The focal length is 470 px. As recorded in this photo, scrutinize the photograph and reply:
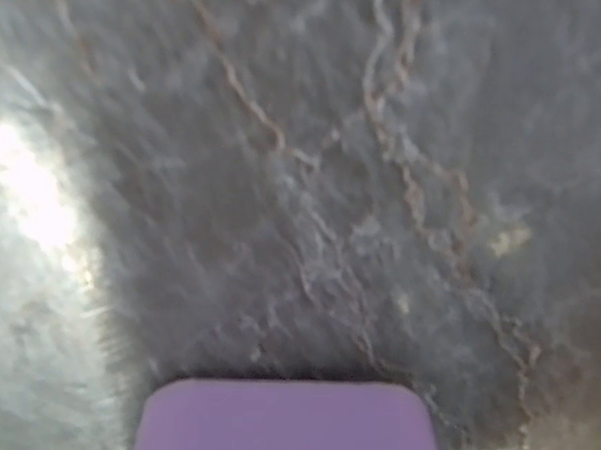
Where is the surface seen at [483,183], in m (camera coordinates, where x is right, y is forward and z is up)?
(0.025, 0.067, 0.005)

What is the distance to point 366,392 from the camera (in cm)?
7.9

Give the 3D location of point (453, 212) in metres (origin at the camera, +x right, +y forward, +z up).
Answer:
(0.021, 0.069, 0.001)

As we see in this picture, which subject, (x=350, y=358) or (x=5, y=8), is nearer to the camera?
(x=5, y=8)

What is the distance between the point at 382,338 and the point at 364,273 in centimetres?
1.4

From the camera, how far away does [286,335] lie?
3.01 inches

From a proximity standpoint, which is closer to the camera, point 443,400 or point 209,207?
point 209,207

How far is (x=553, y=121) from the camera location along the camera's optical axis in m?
0.063

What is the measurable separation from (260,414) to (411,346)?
28mm

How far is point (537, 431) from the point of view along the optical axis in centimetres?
10.2

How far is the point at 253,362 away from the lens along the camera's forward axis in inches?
3.11

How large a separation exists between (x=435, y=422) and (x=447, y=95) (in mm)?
64

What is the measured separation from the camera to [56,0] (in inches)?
1.86

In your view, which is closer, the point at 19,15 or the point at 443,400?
the point at 19,15

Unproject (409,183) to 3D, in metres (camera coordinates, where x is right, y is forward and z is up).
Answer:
(0.014, 0.065, 0.005)

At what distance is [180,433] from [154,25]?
0.055 meters

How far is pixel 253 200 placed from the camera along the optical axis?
0.063m

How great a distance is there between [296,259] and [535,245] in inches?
1.44

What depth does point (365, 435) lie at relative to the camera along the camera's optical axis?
0.074 m

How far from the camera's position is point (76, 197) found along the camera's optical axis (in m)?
0.058

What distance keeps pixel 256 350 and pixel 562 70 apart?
0.056m
